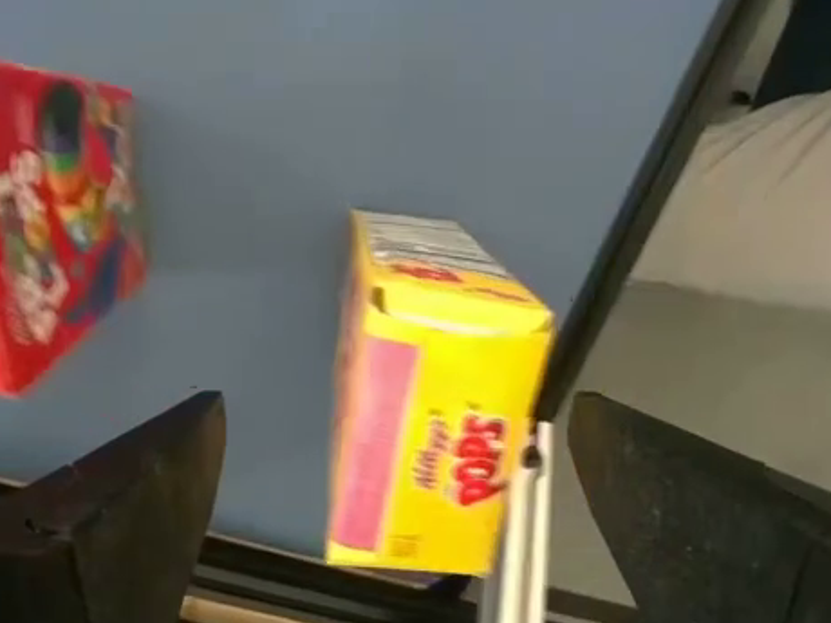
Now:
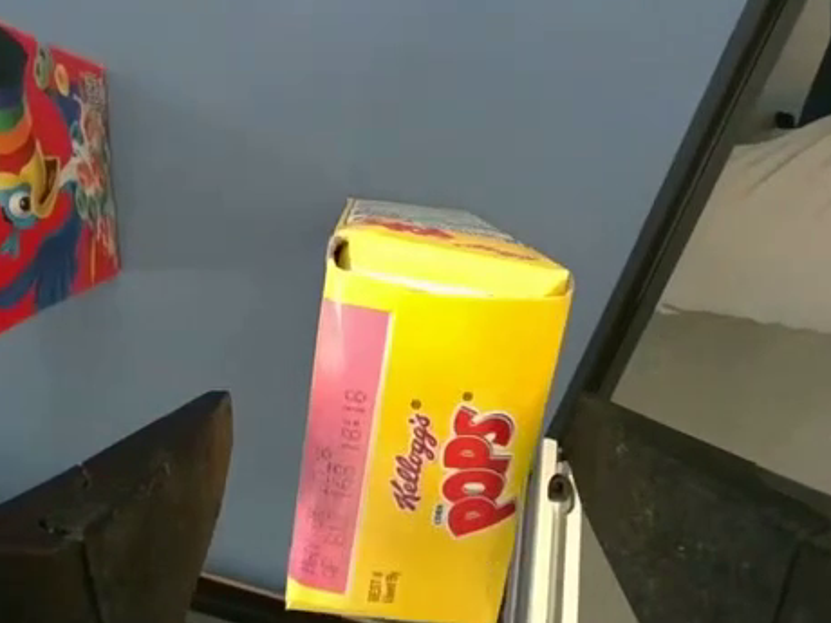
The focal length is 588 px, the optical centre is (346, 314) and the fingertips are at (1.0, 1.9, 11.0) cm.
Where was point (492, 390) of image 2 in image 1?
[491, 401]
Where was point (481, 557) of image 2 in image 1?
[480, 522]
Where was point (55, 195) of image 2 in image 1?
[104, 218]
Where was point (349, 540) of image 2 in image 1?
[380, 512]
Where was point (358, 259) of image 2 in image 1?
[393, 304]
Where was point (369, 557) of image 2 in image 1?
[395, 523]
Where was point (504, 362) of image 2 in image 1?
[501, 381]
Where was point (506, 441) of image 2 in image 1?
[501, 438]
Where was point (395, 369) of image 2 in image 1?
[419, 386]
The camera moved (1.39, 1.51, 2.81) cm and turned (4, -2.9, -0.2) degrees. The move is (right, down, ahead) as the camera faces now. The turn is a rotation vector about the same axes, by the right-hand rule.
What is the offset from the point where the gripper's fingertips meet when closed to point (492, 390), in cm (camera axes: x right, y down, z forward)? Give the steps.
Match in image 1: (491, 401)
Lens distortion: small
Without the rotation = (491, 401) rotated by (-4, 2.9, 0.2) degrees = (525, 446)
Disparity in y = 446 - 390 = 56 px
Pixels from centre = 446 - 314 = 132 px
Depth = (focal length × move down - pixels from centre × move ahead) / disparity = (588 × 1.51 - 132 × 2.81) / 56 = (887.88 - 370.92) / 56 = 516.96 / 56 = 9.2 cm
Right of the camera = (x - centre x) × depth / focal length = (492 - 346) × 9.2 / 588 = 2.3 cm
Down from the camera = (y - centre y) × depth / focal length = (390 - 314) × 9.2 / 588 = 1.2 cm
From the fingertips = (right, down, depth) - fingertips = (2.3, 1.2, 9.2) - (1.0, 1.9, 11.0) = (1.3, -0.7, -1.8) cm
If I closed now, would that point be between the fingertips? maybe
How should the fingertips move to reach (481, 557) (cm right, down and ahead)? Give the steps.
Match in image 1: (480, 522)
Lens distortion: small
Without the rotation = (480, 522) rotated by (-4, 2.9, 0.2) degrees = (515, 573)
Disparity in x = 515 - 481 = 34 px
Pixels from centre = 515 - 346 = 169 px
Depth = (focal length × move right - pixels from centre × move ahead) / disparity = (588 × 1.39 - 169 × 2.81) / 34 = (817.32 - 474.89) / 34 = 342.43 / 34 = 10.1 cm
Right of the camera = (x - centre x) × depth / focal length = (481 - 346) × 10.1 / 588 = 2.3 cm
Down from the camera = (y - centre y) × depth / focal length = (557 - 314) × 10.1 / 588 = 4.2 cm
From the fingertips = (right, down, depth) - fingertips = (2.3, 4.2, 10.1) - (1.0, 1.9, 11.0) = (1.3, 2.3, -0.9) cm
If I closed now, would that point be between the fingertips? no
